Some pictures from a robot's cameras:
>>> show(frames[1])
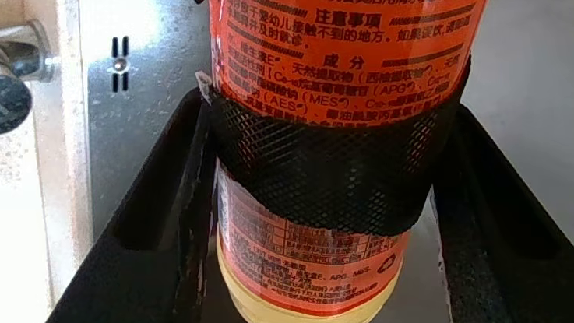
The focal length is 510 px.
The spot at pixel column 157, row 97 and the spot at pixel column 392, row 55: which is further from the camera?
The spot at pixel column 157, row 97.
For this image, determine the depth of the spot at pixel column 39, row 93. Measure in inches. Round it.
17 in.
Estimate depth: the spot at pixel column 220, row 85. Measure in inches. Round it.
4 in.
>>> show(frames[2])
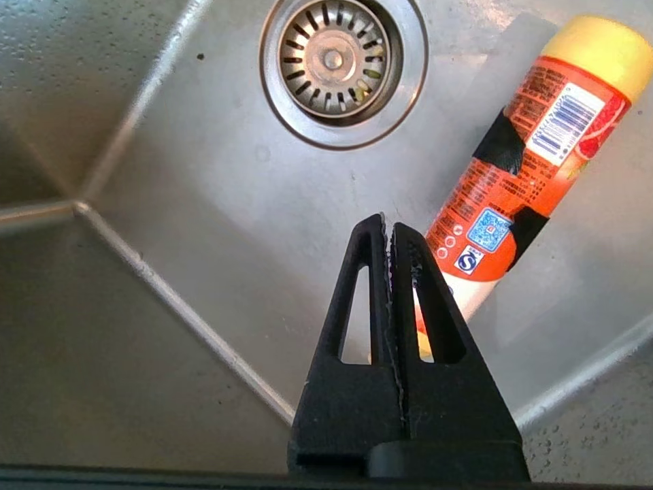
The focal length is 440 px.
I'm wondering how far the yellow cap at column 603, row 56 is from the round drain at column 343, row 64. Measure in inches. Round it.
6 in.
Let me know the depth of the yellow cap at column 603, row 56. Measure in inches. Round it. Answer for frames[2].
8 in.
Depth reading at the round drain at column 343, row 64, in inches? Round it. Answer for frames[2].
11 in.
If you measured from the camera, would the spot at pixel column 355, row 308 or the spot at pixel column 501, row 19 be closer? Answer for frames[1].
The spot at pixel column 355, row 308.
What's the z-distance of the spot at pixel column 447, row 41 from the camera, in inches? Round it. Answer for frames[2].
11 in.
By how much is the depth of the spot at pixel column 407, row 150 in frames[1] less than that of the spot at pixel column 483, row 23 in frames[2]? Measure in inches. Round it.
6 in.
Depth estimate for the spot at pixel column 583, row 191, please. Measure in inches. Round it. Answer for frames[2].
10 in.
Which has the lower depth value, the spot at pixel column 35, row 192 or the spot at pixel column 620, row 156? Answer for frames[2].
The spot at pixel column 620, row 156.
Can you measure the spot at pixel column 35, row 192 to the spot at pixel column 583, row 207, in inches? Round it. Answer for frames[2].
15 in.
